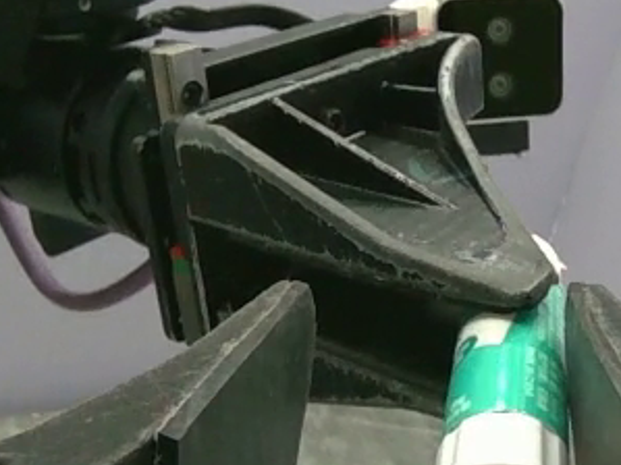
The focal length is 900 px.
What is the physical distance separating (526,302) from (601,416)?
4.3 centimetres

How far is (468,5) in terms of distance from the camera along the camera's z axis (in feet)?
0.901

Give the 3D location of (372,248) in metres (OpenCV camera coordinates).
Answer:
(0.012, 0.003, 0.163)

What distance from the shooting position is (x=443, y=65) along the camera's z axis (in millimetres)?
228

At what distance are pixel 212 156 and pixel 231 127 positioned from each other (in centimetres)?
1.2

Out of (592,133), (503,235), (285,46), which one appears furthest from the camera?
(592,133)

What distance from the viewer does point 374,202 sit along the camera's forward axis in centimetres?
18.4

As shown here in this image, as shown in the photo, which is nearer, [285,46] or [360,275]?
[360,275]

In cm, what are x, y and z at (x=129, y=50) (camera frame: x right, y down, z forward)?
(-5.0, -5.2, 26.7)

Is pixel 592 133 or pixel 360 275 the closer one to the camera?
pixel 360 275

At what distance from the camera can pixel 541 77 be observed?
28.7 centimetres

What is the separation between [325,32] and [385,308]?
9.3 cm

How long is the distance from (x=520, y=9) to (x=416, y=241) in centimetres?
14.2

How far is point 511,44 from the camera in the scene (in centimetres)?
28.1

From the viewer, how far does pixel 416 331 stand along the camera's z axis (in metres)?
0.165

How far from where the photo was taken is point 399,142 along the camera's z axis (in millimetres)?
217

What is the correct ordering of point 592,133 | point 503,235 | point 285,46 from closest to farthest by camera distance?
1. point 503,235
2. point 285,46
3. point 592,133

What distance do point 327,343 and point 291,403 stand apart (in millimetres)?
42

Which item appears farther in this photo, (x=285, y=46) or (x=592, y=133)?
(x=592, y=133)

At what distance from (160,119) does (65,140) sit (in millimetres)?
71

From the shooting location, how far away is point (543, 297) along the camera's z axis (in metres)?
0.149

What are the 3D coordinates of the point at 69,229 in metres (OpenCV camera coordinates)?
(-0.077, -0.002, 0.314)

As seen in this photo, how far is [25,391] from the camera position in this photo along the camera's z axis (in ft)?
2.684
